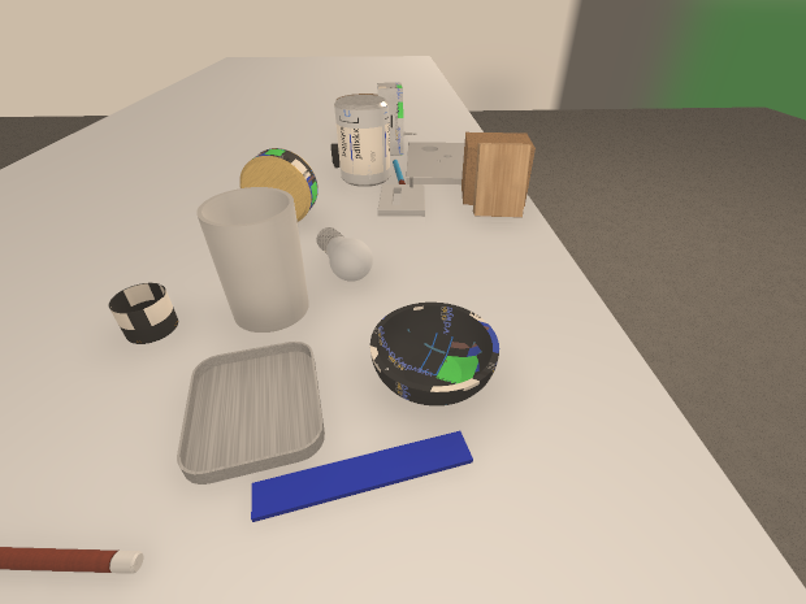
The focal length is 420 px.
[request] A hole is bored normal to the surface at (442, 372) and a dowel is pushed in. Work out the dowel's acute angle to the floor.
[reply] Approx. 90°.
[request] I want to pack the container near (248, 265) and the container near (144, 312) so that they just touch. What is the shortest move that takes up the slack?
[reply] Approx. 45mm.
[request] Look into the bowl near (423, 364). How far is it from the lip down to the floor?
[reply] Approx. 31mm.
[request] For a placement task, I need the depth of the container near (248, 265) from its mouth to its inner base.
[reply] Approx. 98mm.
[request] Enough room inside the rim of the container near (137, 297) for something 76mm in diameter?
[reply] No.
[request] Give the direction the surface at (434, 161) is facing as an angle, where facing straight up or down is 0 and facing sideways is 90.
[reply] Approx. 0°.
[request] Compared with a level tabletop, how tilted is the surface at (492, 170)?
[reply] Approx. 75°.
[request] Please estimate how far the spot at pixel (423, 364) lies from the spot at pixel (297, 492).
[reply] Approx. 127mm.
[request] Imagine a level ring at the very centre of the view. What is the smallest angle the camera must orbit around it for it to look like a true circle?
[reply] Approx. 52°.
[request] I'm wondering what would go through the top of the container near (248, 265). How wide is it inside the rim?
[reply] Approx. 64mm.
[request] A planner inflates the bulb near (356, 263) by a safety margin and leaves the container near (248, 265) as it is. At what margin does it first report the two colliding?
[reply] Approx. 30mm.
